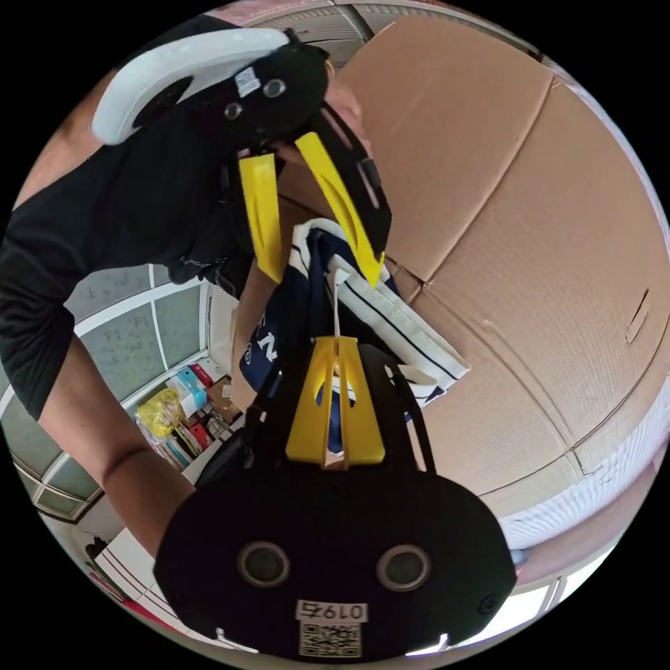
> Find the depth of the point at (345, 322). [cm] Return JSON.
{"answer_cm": 27.1}
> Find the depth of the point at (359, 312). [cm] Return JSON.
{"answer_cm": 25.7}
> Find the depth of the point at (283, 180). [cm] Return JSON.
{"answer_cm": 22.0}
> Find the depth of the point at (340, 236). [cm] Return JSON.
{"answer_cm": 23.0}
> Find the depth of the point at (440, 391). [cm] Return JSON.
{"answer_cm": 23.6}
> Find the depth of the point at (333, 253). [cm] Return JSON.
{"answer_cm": 23.5}
